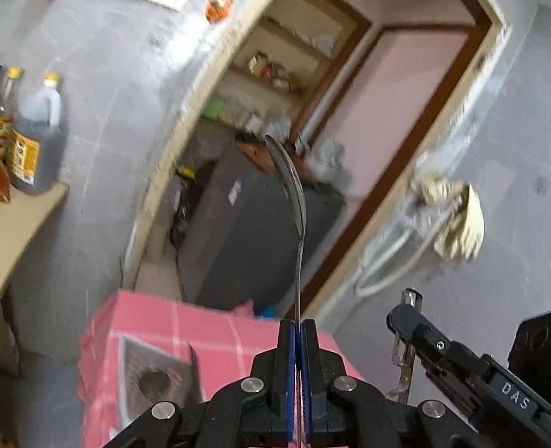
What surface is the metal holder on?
It is on a table with a pink checked cloth.
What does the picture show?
A tilted view of a room shows a gripper holding a long dark utensil above a pink-covered table with a grey metal holder on it.
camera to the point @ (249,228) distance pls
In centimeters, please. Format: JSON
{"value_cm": 123.3}
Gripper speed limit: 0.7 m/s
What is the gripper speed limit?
The gripper speed limit is 0.7 m/s.
